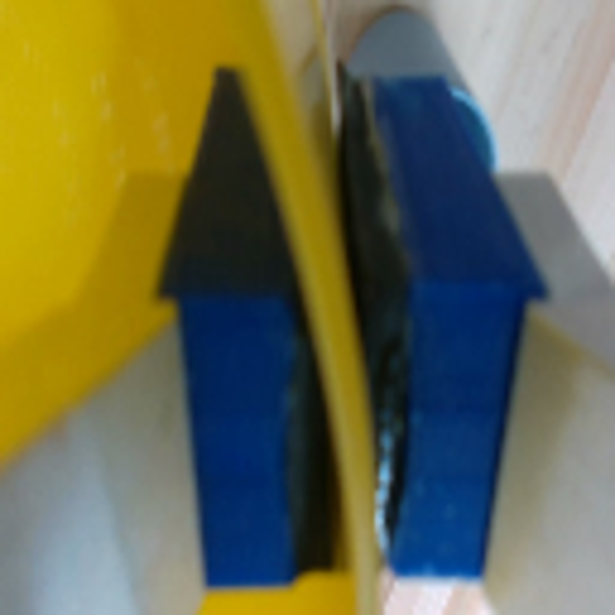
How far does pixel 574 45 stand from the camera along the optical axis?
392 millimetres

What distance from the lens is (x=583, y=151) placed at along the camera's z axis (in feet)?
1.380

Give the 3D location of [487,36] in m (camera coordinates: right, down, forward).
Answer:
(0.116, -0.130, 0.386)

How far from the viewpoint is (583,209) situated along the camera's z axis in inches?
17.34

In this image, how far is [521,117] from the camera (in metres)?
0.410

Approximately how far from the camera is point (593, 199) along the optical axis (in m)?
0.437

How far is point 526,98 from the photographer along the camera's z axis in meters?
0.405

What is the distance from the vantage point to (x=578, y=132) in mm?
415

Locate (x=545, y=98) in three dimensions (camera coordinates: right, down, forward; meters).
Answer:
(0.161, -0.105, 0.406)

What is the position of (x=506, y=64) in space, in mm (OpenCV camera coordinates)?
(131, -119, 395)

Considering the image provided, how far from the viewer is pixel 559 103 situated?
0.407 meters

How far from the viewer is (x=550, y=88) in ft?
1.324
